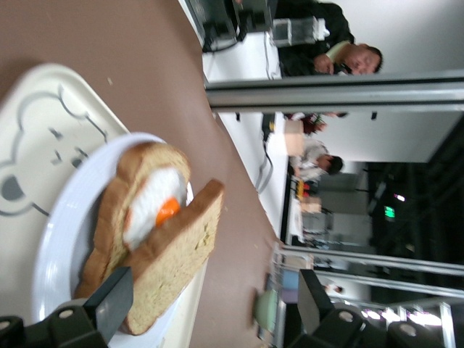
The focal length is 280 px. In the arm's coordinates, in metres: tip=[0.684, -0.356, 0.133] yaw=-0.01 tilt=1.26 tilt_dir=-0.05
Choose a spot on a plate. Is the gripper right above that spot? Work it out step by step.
Plate: at (67, 243)
Where the gripper would land: (44, 257)
Offset right in the picture ≈ -0.008 m, after correcting for the viewing angle (in raw pixels, the point is right of the landing spot)
Offset up in the picture ≈ 0.018 m
Picture right, in the arm's axes = (cos(yaw), sin(yaw)) = (cos(-0.01), sin(-0.01)) = (1.000, -0.010)
Picture up, in the arm's axes = (-sin(yaw), cos(yaw)) = (0.010, 1.000)
Move = offset right · picture right + offset up · picture up = -0.008 · (1.000, -0.010) + 0.018 · (0.010, 1.000) = (-0.008, 0.018) m
Goal = tip + move = (0.684, -0.356) + (-0.008, 0.018) = (0.676, -0.338) m
Length of the move = √((-0.008)² + 0.018²) = 0.01970 m
Lined up (within 0.02 m)? 0.01970 < 0.02, so yes
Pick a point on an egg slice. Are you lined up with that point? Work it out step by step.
Egg slice: at (160, 197)
Where the gripper would land: (44, 257)
Offset right in the picture ≈ 0.072 m
Offset up in the picture ≈ 0.034 m
Picture right, in the arm's axes = (cos(yaw), sin(yaw)) = (cos(-0.01), sin(-0.01)) = (1.000, -0.010)
Picture up, in the arm's axes = (-sin(yaw), cos(yaw)) = (0.010, 1.000)
Move = offset right · picture right + offset up · picture up = 0.072 · (1.000, -0.010) + 0.034 · (0.010, 1.000) = (0.072, 0.033) m
Goal = tip + move = (0.684, -0.356) + (0.072, 0.033) = (0.756, -0.323) m
Length of the move = √(0.072² + 0.033²) = 0.079 m
Lined up (within 0.02 m)? 0.079 ≥ 0.02, so no
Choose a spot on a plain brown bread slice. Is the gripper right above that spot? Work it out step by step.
Plain brown bread slice: at (167, 261)
Where the gripper would land: (44, 257)
Offset right in the picture ≈ 0.064 m
Offset up in the picture ≈ -0.022 m
Picture right, in the arm's axes = (cos(yaw), sin(yaw)) = (cos(-0.01), sin(-0.01)) = (1.000, -0.010)
Picture up, in the arm's axes = (-sin(yaw), cos(yaw)) = (0.010, 1.000)
Move = offset right · picture right + offset up · picture up = 0.064 · (1.000, -0.010) + (-0.022) · (0.010, 1.000) = (0.064, -0.023) m
Goal = tip + move = (0.684, -0.356) + (0.064, -0.023) = (0.748, -0.379) m
Length of the move = √(0.064² + (-0.023)²) = 0.068 m
Lined up (within 0.02 m)? 0.068 ≥ 0.02, so no
